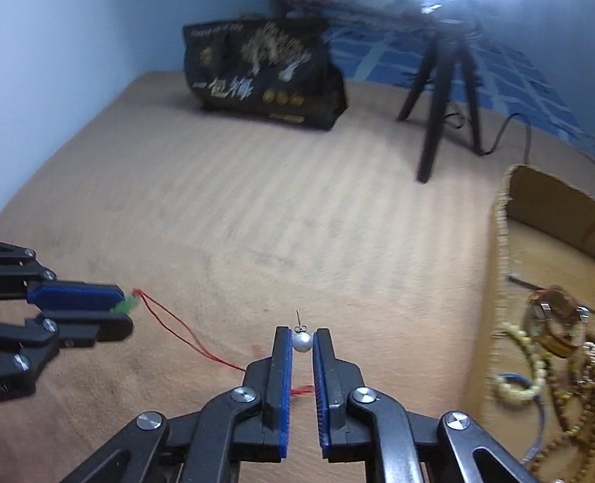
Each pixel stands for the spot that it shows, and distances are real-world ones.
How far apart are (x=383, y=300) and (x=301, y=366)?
0.08 m

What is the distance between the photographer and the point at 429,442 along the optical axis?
0.06 metres

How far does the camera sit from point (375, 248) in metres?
0.25

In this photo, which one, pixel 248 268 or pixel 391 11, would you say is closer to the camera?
pixel 248 268

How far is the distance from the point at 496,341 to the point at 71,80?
0.71 meters

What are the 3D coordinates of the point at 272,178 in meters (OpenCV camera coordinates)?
(-0.026, -0.065, 0.312)

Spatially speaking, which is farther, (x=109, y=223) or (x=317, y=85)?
(x=317, y=85)

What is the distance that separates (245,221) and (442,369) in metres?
0.20

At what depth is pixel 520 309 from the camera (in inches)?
7.57

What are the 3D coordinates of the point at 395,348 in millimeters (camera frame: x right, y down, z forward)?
(68, 73, 193)

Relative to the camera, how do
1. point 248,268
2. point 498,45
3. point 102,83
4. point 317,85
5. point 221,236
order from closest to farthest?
point 248,268, point 221,236, point 317,85, point 102,83, point 498,45

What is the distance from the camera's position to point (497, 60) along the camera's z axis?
0.72 m

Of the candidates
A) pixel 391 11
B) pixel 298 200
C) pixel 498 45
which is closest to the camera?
pixel 298 200

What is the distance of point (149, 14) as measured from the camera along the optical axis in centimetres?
49.5

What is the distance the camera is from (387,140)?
0.35 metres

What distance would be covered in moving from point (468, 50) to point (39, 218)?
573 mm

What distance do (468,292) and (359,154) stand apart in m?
0.20

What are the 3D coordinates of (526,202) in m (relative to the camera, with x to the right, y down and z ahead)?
(0.222, -0.041, 0.233)

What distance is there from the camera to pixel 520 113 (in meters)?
0.45

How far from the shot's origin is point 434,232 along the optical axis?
0.26 metres

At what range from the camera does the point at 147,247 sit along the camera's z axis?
26.4 cm

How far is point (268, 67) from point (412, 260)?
0.945 ft

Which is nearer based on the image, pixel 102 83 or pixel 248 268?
pixel 248 268
